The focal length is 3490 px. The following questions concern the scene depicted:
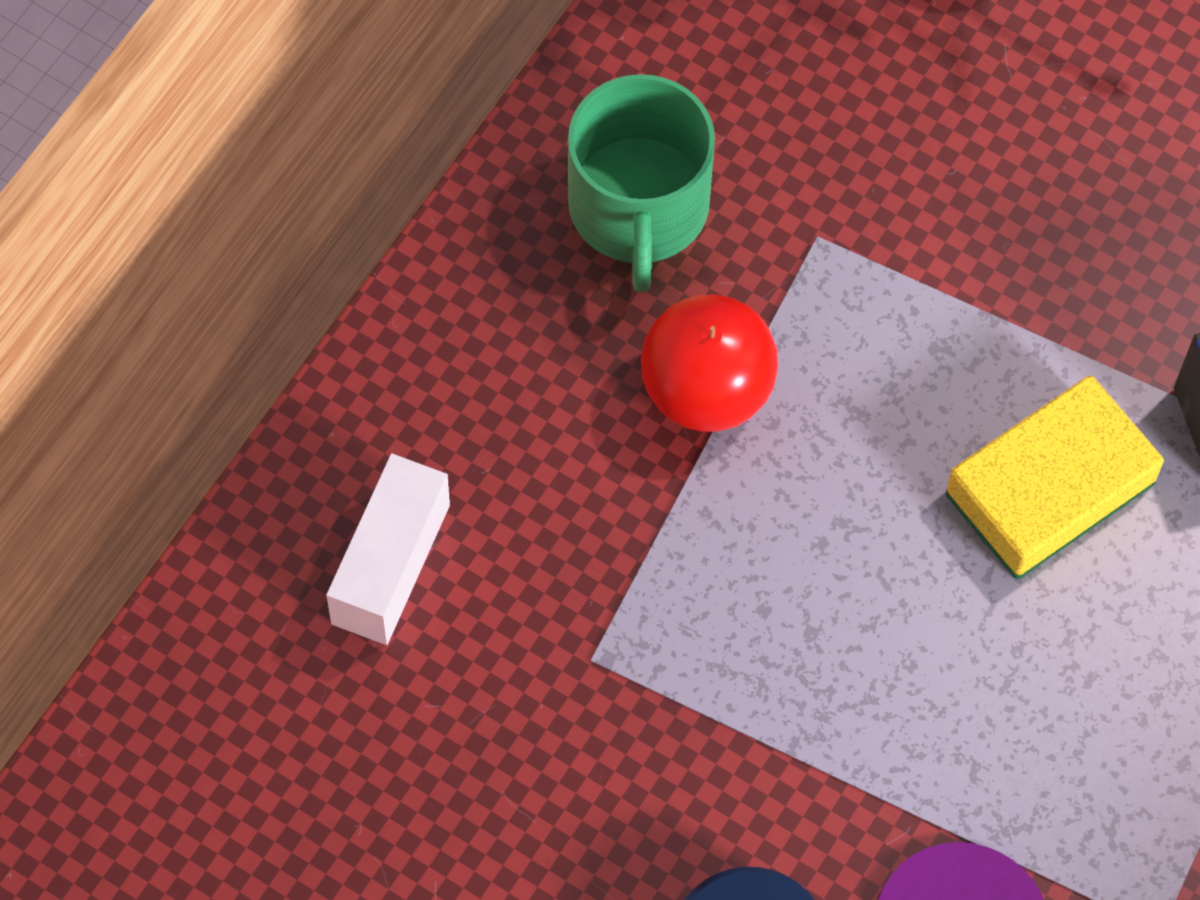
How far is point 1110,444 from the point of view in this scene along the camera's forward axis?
197.0 centimetres

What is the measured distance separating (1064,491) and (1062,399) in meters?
0.057

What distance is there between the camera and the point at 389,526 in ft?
6.349

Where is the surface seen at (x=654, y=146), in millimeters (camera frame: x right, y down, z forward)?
(32, -181, 2079)

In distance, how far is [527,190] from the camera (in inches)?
81.54

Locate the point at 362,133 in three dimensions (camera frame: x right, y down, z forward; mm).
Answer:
(-162, -216, 2382)

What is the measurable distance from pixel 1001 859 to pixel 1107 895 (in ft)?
0.199

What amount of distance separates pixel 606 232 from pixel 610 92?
0.266 ft

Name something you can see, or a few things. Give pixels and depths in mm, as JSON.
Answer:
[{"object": "mug", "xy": [640, 170], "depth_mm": 2073}, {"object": "sponge", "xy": [1053, 477], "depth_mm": 1961}]

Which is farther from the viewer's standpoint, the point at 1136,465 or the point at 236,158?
the point at 236,158

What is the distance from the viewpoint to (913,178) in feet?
6.815

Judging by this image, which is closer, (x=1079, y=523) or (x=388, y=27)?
(x=1079, y=523)

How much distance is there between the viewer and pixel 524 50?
2615mm

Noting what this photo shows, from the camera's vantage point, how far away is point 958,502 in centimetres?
198.1

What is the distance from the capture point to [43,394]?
2.109 m

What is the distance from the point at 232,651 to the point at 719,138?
0.429m

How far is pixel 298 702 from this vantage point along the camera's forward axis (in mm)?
1942

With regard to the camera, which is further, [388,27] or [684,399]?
[388,27]
